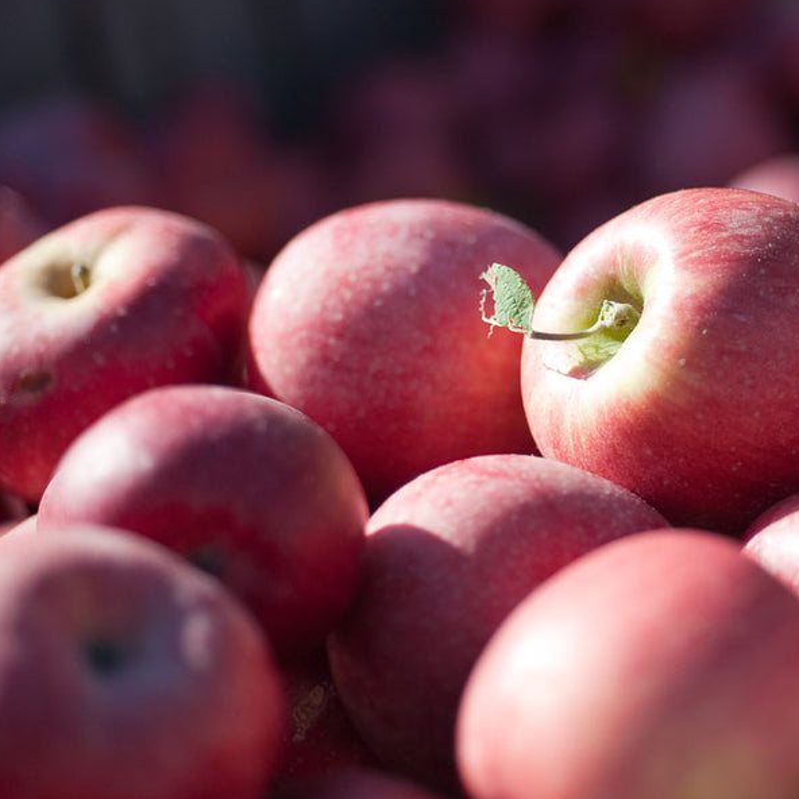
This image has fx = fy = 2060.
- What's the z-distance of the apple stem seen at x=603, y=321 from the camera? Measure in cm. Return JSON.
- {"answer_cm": 46.7}
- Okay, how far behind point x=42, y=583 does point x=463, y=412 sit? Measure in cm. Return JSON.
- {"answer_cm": 14.2}
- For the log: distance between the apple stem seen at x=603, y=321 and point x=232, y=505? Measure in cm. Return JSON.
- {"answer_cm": 10.5}
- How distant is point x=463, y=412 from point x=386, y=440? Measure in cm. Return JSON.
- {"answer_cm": 2.0}
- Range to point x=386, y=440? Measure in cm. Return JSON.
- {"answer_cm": 49.5}
